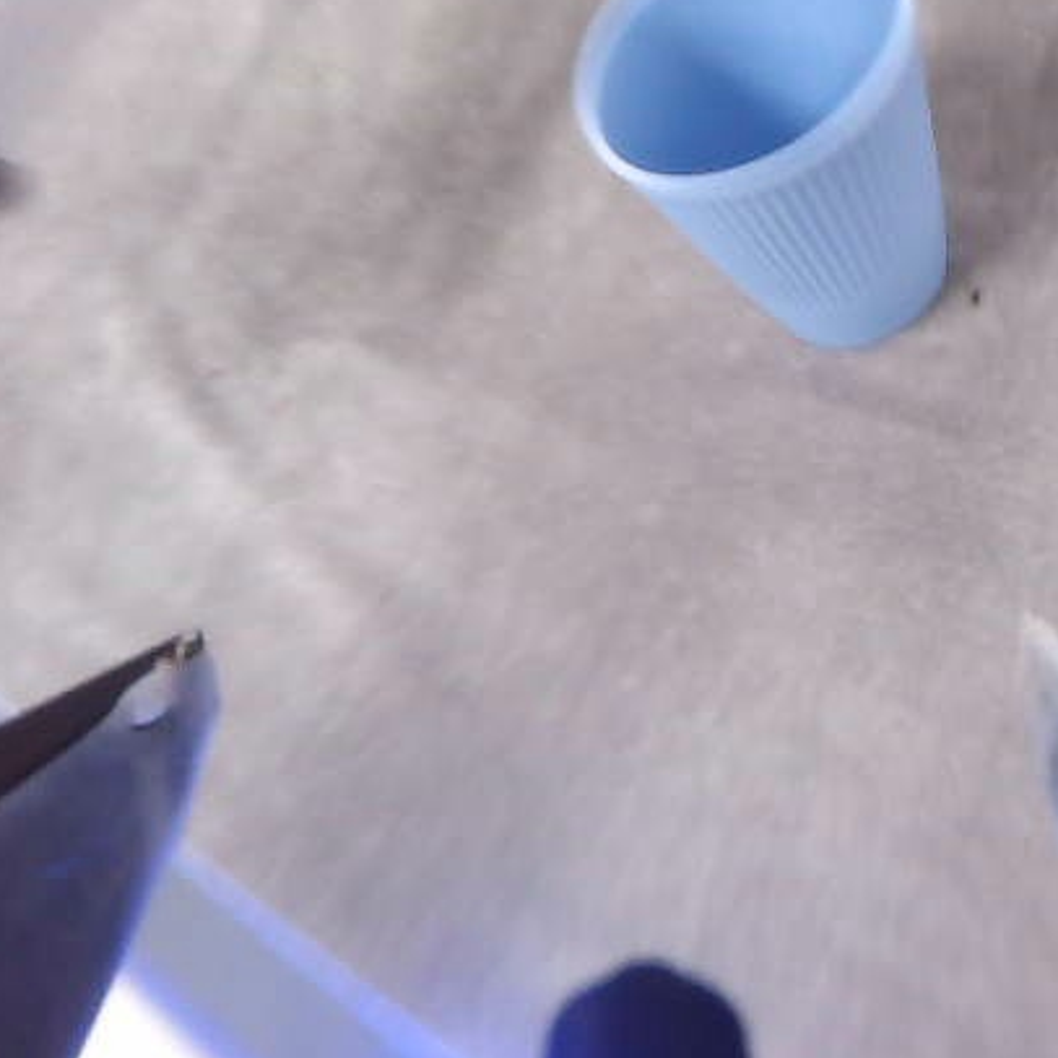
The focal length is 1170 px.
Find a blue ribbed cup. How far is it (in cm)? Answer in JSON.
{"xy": [749, 76], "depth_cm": 32.5}
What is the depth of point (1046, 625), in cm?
29.7
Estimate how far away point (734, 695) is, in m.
0.327
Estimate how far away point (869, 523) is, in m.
0.329
